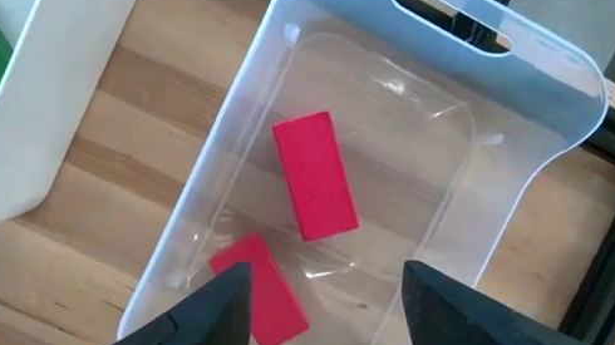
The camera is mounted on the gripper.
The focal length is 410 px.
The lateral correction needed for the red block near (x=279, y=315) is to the left.
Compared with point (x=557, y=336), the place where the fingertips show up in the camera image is higher.
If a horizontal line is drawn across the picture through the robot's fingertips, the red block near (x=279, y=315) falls below it.
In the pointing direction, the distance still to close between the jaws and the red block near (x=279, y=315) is 9 centimetres.
